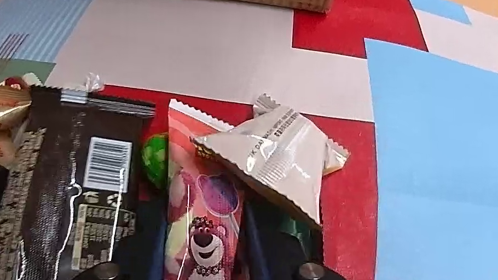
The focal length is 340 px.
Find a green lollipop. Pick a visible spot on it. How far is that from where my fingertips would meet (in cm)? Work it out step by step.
Where the fingertips would meet: at (210, 210), depth ~ 12.9 cm
Green lollipop: at (155, 146), depth ~ 13.2 cm
Ahead = object depth - fingertip depth = 13.2 - 12.9 = 0.3 cm
Right of the fingertips ~ -2.2 cm
Down from the fingertips ~ -2.5 cm
Total distance = sqrt(ahead**2 + right**2 + down**2) = sqrt(0.3**2 + (-2.2)**2 + (-2.5)**2) = 3.3 cm
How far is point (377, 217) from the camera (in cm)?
13.2
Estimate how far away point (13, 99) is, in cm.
13.7
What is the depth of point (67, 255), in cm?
10.1
